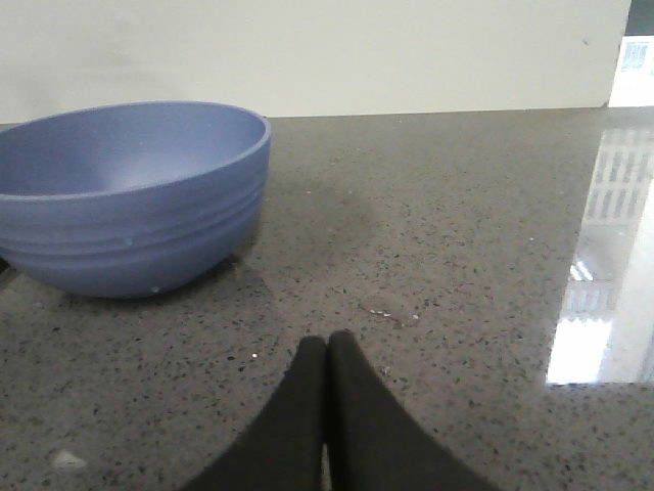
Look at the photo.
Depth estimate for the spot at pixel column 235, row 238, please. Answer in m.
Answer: around 0.246 m
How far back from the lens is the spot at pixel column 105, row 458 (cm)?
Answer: around 17.3 cm
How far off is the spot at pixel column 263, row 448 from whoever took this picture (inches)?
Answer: around 2.8 in
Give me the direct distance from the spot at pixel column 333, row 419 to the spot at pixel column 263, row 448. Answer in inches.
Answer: around 1.0 in
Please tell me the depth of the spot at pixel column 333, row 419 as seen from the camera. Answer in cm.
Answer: around 9.2 cm
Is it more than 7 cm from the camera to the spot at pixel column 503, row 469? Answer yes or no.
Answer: yes
